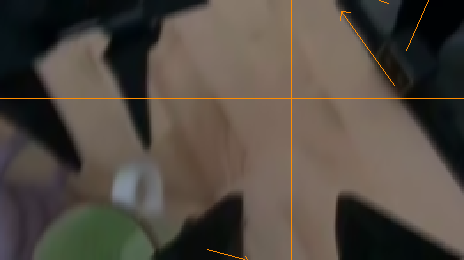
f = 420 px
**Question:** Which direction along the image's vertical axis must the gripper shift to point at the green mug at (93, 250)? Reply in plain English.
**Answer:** Down.

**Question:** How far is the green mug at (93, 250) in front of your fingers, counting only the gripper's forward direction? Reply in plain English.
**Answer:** It's 129 mm.

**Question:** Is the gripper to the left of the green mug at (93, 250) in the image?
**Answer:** No

